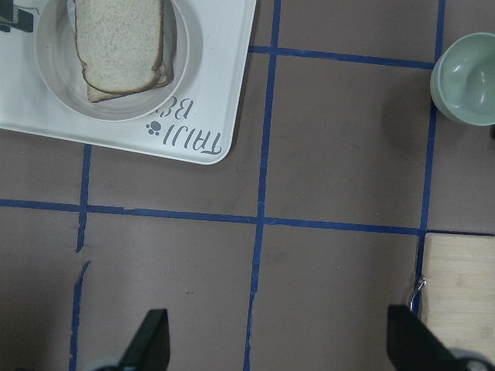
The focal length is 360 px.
* **gripper advance to level with the bread slice at [119, 32] (centimetres):** 31.0
* **required lateral move for the bread slice at [119, 32]:** left
